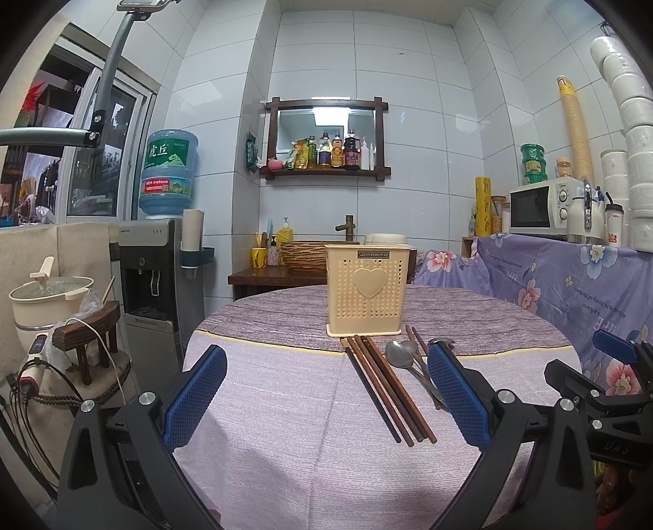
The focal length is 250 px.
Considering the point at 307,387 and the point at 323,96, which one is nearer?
the point at 307,387

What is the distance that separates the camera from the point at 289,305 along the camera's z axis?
60.5cm

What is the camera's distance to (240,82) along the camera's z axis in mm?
966

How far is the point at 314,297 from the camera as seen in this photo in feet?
2.261

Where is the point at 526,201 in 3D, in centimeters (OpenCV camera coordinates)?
(95.8, -34.6, 88.5)

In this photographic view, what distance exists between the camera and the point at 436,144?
1.356 m

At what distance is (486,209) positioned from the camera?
3.898ft

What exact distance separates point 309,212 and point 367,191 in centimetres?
37.0

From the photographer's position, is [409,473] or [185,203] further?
[185,203]

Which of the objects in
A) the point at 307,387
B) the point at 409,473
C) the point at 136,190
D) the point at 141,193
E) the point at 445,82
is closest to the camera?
the point at 409,473

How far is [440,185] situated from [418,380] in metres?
1.447

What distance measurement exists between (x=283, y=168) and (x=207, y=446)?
4.619 ft

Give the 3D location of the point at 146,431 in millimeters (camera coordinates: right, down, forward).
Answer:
(-51, 45, 46)

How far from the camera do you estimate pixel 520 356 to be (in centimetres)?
28.8

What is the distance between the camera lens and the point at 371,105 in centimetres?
129.6

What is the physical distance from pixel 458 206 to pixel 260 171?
1.260 m

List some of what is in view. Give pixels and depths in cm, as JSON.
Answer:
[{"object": "round table", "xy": [285, 427], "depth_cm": 19.8}, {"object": "dark chopsticks", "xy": [388, 391], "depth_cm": 25.6}, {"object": "metal spoon", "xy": [398, 354], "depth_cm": 31.9}, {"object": "cream utensil holder", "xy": [367, 291], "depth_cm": 40.9}]

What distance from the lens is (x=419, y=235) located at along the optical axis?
1452 millimetres
